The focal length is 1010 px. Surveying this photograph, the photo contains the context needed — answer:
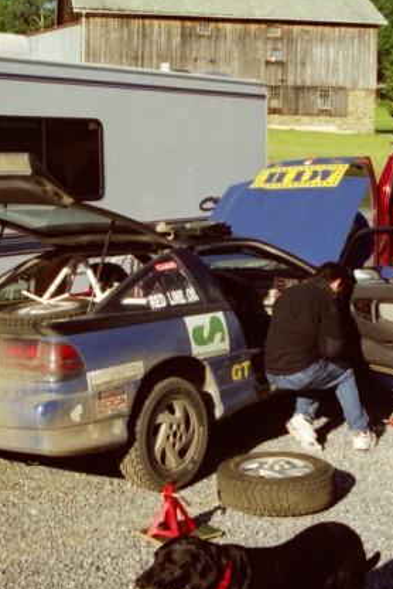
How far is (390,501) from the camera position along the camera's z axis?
19.7ft

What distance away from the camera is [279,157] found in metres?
35.5

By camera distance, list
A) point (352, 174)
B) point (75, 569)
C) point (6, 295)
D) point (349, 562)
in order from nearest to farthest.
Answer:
1. point (349, 562)
2. point (75, 569)
3. point (6, 295)
4. point (352, 174)

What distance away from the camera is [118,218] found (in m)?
6.26

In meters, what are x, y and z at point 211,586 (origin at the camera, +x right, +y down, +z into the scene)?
(0.05, 0.97, 3.37)

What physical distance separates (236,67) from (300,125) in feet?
14.4

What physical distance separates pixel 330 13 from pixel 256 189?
45177 mm

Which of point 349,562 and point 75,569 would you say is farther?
point 75,569

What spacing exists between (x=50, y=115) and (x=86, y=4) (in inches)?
1591

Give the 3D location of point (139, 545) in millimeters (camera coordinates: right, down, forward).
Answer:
(-301, 1317, 5304)

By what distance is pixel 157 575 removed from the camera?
332 cm

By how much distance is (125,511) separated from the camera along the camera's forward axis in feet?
19.2

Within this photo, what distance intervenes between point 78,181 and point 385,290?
4208 millimetres

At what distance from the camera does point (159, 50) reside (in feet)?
164

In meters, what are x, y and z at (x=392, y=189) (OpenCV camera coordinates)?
(2.29, -1.24, 11.91)

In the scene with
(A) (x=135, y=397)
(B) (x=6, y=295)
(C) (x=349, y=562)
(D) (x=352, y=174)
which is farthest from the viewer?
(D) (x=352, y=174)

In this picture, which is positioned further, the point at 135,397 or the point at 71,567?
the point at 135,397

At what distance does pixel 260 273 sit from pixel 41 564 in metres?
3.72

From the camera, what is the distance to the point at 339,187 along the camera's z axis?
31.9ft

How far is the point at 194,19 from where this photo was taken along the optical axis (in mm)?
50674

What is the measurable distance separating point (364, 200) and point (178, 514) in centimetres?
550

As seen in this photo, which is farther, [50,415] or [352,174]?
[352,174]

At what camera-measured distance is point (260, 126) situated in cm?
1353
